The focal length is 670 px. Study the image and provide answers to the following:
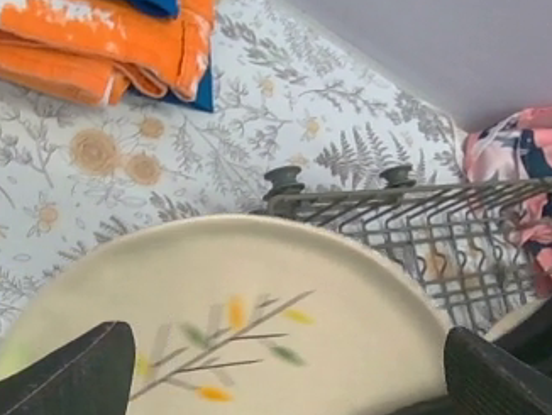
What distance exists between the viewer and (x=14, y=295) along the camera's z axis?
46.7 cm

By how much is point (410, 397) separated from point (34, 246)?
0.320 metres

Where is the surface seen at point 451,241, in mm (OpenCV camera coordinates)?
(184, 36, 694)

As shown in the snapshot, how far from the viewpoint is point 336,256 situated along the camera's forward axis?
0.272 metres

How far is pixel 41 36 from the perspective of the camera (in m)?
0.470

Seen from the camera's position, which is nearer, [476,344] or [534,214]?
[476,344]

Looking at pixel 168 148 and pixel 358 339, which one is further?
pixel 168 148

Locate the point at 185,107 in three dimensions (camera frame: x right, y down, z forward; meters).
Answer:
(-0.079, -0.086, 0.590)

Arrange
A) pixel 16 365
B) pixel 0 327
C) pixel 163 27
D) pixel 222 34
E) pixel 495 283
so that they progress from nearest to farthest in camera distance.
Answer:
1. pixel 16 365
2. pixel 0 327
3. pixel 163 27
4. pixel 222 34
5. pixel 495 283

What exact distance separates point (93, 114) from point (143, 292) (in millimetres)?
319

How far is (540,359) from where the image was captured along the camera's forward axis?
0.867ft

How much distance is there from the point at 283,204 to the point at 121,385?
1.194 ft

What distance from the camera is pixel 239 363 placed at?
0.886ft

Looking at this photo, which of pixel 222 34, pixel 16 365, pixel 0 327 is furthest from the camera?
pixel 222 34

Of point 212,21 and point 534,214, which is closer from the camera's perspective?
point 212,21

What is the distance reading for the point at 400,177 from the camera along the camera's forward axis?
0.569 meters

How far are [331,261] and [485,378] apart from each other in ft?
0.522

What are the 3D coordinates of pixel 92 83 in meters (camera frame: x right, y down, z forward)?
(-0.132, -0.088, 0.490)

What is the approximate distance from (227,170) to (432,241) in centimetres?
23.2

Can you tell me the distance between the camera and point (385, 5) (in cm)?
68.2

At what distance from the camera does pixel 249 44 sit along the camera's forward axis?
0.650 meters

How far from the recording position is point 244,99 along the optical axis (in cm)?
62.6

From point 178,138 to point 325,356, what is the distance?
0.343m
